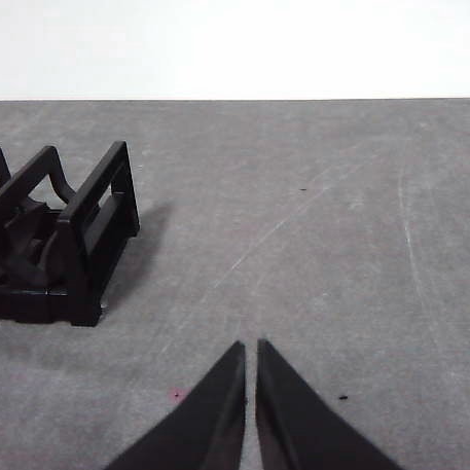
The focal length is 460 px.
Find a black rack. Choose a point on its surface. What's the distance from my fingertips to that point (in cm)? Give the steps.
Where the fingertips would meet: pixel (252, 357), depth ≈ 12.3 cm
Black rack: pixel (20, 259), depth ≈ 28.8 cm
Forward = object depth - fingertip depth = 28.8 - 12.3 = 16.5 cm
Right of the fingertips ≈ -14.2 cm
Down from the fingertips ≈ -2.1 cm
Total distance = sqrt(forward^2 + right^2 + down^2) = sqrt(16.5^2 + (-14.2)^2 + (-2.1)^2) = 21.9 cm
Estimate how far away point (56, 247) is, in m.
0.322
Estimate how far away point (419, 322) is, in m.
0.298
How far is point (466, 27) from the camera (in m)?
0.624
